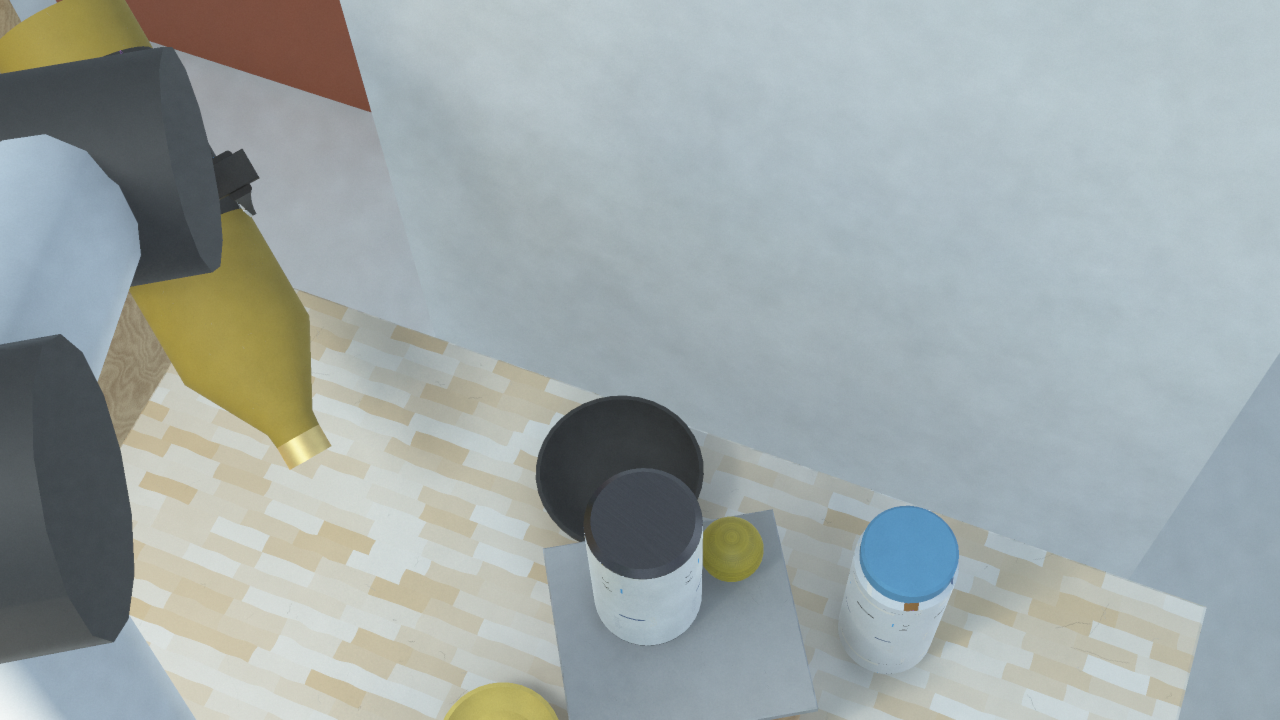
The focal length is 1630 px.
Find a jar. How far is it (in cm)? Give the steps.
Pixel: (898, 589)
Endpoints: (849, 573), (945, 605)
Size in the image = √((945 - 849)² + (605 - 573)²) = 101 px
Actual size ≈ 6.0 cm
Depth = focal length × actual size / size in the image = 1630 × 6.0 / 101 = 96.8 cm
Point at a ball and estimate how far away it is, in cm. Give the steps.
Pixel: (731, 549)
Endpoints: (733, 517), (733, 581)
Size in the image = 581 - 517 = 64 px
Actual size ≈ 3.8 cm
Depth = focal length × actual size / size in the image = 1630 × 3.8 / 64 = 96.8 cm
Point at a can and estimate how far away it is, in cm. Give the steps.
Pixel: (645, 555)
Endpoints: (588, 557), (701, 557)
Size in the image = 701 - 588 = 113 px
Actual size ≈ 6.2 cm
Depth = focal length × actual size / size in the image = 1630 × 6.2 / 113 = 89.4 cm
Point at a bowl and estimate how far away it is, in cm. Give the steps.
Pixel: (610, 450)
Endpoints: (537, 489), (691, 432)
Size in the image = √((691 - 537)² + (489 - 432)²) = 164 px
Actual size ≈ 11.5 cm
Depth = focal length × actual size / size in the image = 1630 × 11.5 / 164 = 114.3 cm
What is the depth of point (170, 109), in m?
0.676
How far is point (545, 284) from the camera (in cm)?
158.9
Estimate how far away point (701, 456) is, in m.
1.127
